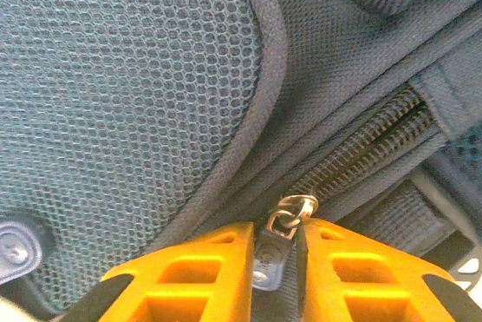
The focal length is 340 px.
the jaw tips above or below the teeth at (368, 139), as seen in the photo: Below
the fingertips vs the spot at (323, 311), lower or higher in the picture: Higher
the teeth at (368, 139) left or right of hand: Right
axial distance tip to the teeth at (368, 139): 8 millimeters
